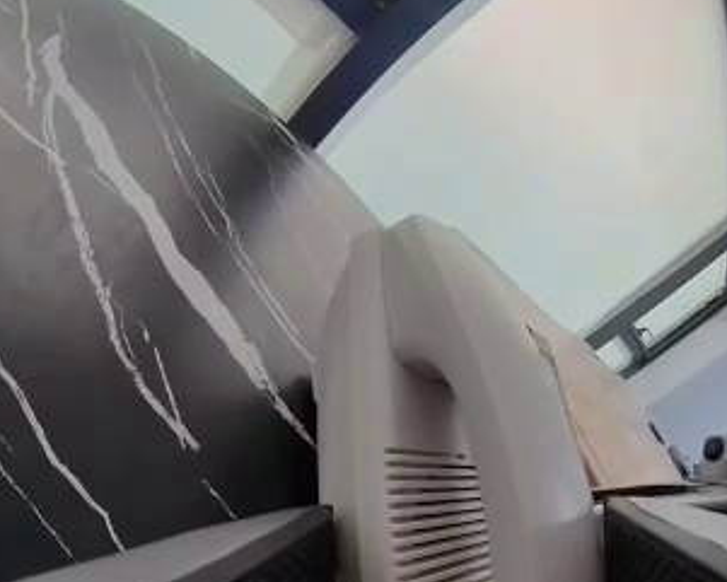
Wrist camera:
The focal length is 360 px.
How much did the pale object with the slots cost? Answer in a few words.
Can't tell from the photo.
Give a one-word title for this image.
Gripper
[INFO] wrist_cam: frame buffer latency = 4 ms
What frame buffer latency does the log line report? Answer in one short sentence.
The frame buffer latency is 4 ms.
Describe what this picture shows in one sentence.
A pale plastic object with a curved, handle-like part and a row of slots stands between gripper jaws, beside a black surface with white veins and with bright windows behind.
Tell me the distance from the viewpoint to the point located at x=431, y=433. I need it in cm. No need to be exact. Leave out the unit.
11
